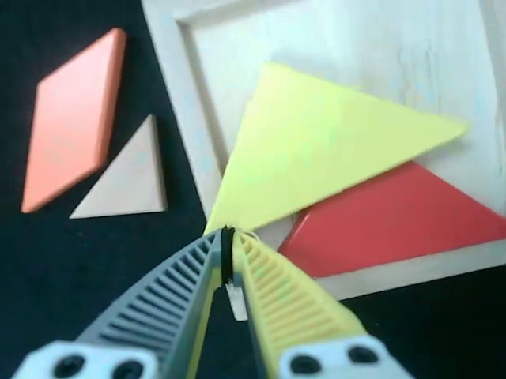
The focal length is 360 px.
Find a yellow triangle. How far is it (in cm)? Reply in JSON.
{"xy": [324, 154], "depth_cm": 11.9}
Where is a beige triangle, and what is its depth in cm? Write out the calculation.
Position in the image: (127, 178)
Edges: (109, 164), (166, 208)
Size in pixels = √((166 − 109)² + (208 − 164)²) = 72 px
Actual size ≈ 2.5 cm
Depth = focal length × actual size ÷ size in pixels = 360 × 2.5 ÷ 72 = 12.5 cm
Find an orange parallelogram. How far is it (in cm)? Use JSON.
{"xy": [72, 118], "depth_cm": 12.5}
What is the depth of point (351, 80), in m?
0.13
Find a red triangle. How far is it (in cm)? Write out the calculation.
Position in the image: (395, 217)
Edges: (289, 236), (471, 197)
Size in pixels = √((471 − 289)² + (236 − 197)²) = 186 px
Actual size ≈ 6.3 cm
Depth = focal length × actual size ÷ size in pixels = 360 × 6.3 ÷ 186 = 12.2 cm
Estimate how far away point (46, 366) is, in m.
0.07
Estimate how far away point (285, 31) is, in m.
0.12
